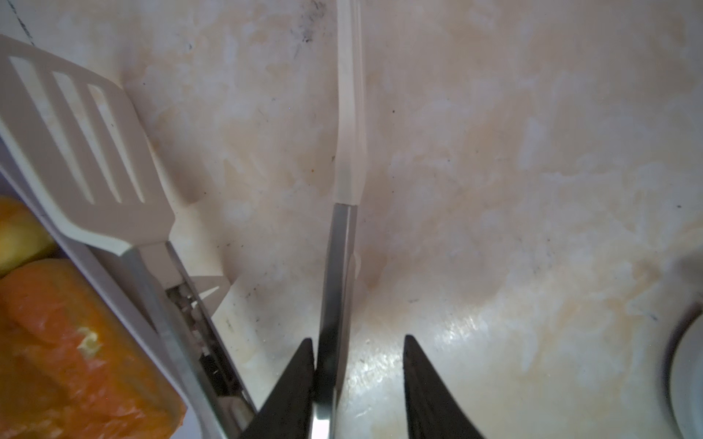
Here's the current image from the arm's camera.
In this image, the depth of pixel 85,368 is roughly 11.4 cm.
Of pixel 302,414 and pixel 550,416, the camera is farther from pixel 550,416.
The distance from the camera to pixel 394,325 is 12.7 cm.
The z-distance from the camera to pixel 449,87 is 12.1 cm.
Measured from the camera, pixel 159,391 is 12.1 cm away.
